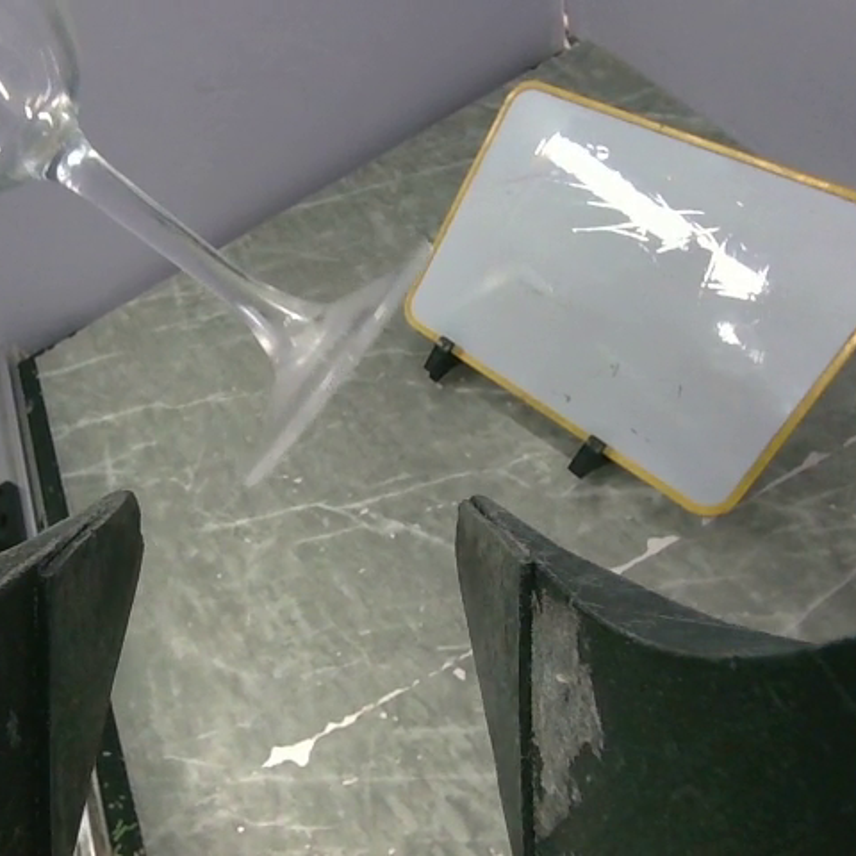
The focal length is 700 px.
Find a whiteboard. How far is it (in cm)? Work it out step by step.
Location: (666, 289)
Endpoints: (460, 193), (830, 378)
Size in the image = sqrt((830 - 460)^2 + (378 - 193)^2) = 414 px
Actual size: about 29.5 cm
Depth = focal length * actual size / size in the image = 700 * 29.5 / 414 = 49.9 cm
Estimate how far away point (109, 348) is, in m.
0.751
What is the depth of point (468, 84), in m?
0.789
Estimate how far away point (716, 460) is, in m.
0.453
